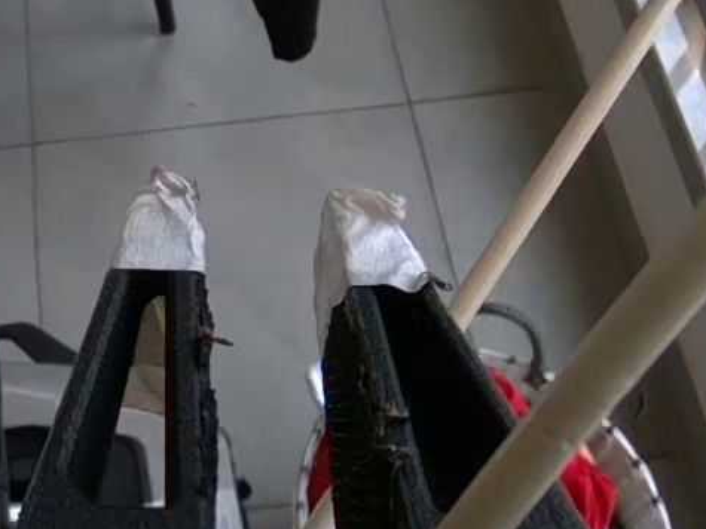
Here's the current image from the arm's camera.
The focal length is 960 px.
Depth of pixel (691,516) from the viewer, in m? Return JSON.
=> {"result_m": 1.3}
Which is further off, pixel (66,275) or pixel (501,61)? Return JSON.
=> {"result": "pixel (501,61)"}
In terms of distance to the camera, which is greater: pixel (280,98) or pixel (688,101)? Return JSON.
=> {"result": "pixel (280,98)"}
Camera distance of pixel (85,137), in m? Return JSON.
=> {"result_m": 1.5}
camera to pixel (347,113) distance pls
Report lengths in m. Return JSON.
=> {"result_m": 1.5}
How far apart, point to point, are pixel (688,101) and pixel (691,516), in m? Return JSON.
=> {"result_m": 0.5}
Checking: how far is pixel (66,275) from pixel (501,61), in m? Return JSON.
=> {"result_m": 0.8}
